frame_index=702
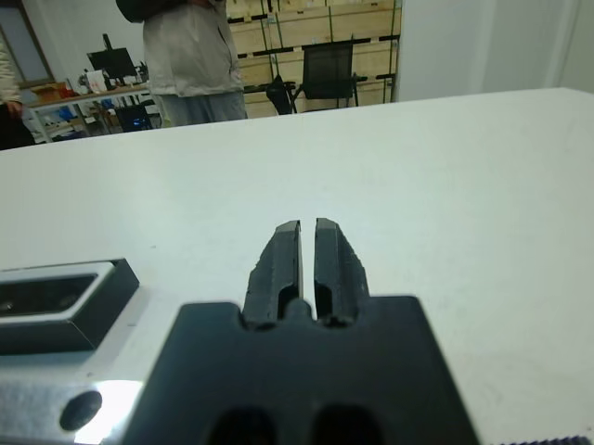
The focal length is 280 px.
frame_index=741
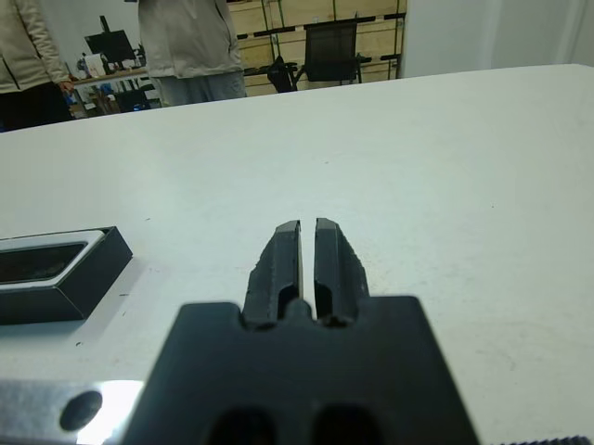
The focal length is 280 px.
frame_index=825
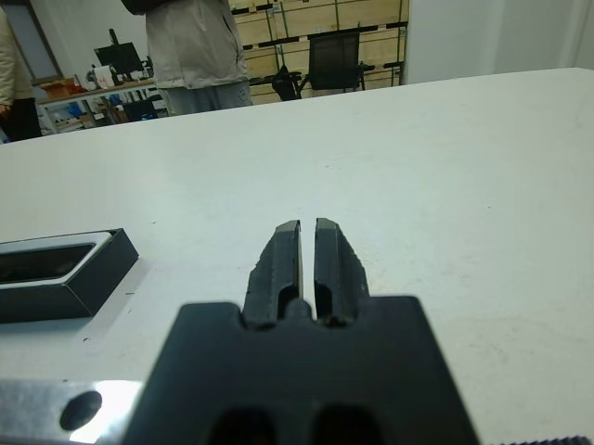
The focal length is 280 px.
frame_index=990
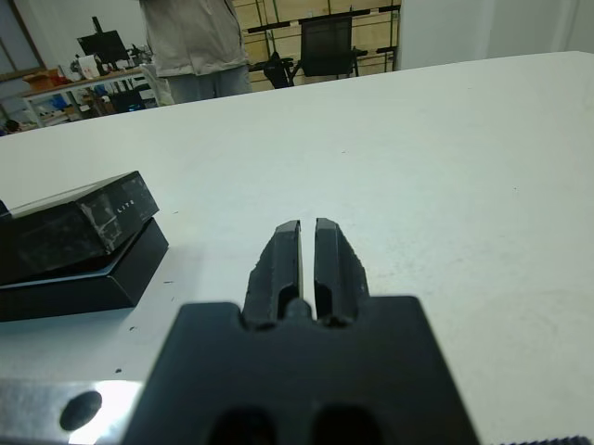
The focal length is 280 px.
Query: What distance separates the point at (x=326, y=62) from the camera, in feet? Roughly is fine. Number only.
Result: 7
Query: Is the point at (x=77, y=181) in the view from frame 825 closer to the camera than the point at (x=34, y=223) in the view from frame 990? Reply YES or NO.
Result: NO.
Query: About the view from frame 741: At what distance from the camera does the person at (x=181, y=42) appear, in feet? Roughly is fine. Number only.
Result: 4
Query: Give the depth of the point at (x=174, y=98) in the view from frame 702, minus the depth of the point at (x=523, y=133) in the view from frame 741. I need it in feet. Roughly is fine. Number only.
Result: 3
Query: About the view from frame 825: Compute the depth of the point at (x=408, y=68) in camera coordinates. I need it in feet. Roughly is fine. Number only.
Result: 7
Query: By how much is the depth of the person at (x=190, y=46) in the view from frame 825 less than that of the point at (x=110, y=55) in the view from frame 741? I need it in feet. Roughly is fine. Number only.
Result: 5
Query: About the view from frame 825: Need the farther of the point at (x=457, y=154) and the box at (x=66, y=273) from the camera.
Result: point at (x=457, y=154)
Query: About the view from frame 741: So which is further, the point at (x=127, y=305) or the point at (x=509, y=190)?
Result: point at (x=509, y=190)
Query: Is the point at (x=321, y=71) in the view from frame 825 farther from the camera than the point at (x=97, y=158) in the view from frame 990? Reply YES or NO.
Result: YES.
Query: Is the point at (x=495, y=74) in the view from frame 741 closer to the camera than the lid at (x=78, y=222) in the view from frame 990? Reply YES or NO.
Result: NO.
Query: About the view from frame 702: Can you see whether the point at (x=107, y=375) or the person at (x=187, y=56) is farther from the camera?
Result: person at (x=187, y=56)
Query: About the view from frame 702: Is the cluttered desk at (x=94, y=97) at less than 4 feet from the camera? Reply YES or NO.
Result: NO.
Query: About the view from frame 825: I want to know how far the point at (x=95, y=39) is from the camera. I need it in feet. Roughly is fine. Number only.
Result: 11
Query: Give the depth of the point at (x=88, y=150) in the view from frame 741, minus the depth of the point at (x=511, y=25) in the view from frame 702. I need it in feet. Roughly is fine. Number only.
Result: -5
